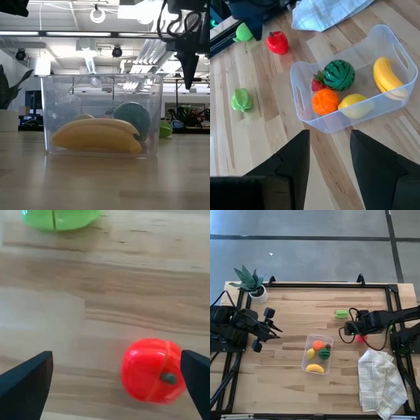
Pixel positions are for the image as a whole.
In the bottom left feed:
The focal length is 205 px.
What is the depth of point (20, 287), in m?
0.225
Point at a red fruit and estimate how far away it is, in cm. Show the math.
Position in the image: (154, 369)
Endpoints: (153, 338), (153, 402)
Apparent span = 402 - 338 = 64 px
True span ≈ 5.2 cm
Distance = focal length × true span / apparent span = 205 × 5.2 / 64 = 16.7 cm
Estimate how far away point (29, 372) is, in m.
0.078
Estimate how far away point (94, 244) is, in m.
0.220
